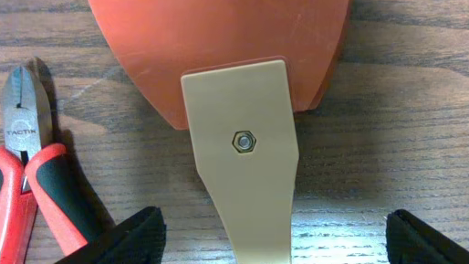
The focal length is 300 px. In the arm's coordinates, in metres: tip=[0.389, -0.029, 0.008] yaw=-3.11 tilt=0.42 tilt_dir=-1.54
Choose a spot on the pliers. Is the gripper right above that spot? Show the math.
Pliers: pixel (36, 183)
Spot straight below the gripper: (274, 224)
Gap right in the picture ≈ -0.082 m
Gap up in the picture ≈ 0.011 m
Picture right, in the arm's axes = (cos(yaw), sin(yaw)) = (cos(-3.11), sin(-3.11)) = (-1.000, -0.032)
Picture up, in the arm's axes = (-sin(yaw), cos(yaw)) = (0.032, -1.000)
Move = gap right · picture right + gap up · picture up = -0.082 · (-1.000, -0.032) + 0.011 · (0.032, -1.000) = (0.082, -0.008) m
New position = tip + move = (0.389, -0.029) + (0.082, -0.008) = (0.471, -0.037) m
Distance to move = √(0.082² + (-0.008)²) = 0.082 m
Lined up (within 0.02 m)? 0.082 ≥ 0.02, so no
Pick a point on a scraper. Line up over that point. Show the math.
Scraper: pixel (223, 24)
Spot straight below the gripper: (274, 224)
Gap right in the picture ≈ -0.018 m
Gap up in the picture ≈ 0.065 m
Picture right, in the arm's axes = (cos(yaw), sin(yaw)) = (cos(-3.11), sin(-3.11)) = (-1.000, -0.032)
Picture up, in the arm's axes = (-sin(yaw), cos(yaw)) = (0.032, -1.000)
Move = gap right · picture right + gap up · picture up = -0.018 · (-1.000, -0.032) + 0.065 · (0.032, -1.000) = (0.020, -0.064) m
New position = tip + move = (0.389, -0.029) + (0.020, -0.064) = (0.409, -0.093) m
Distance to move = √(0.020² + (-0.064)²) = 0.067 m
Lined up before the move (within 0.02 m)? 0.067 ≥ 0.02, so no
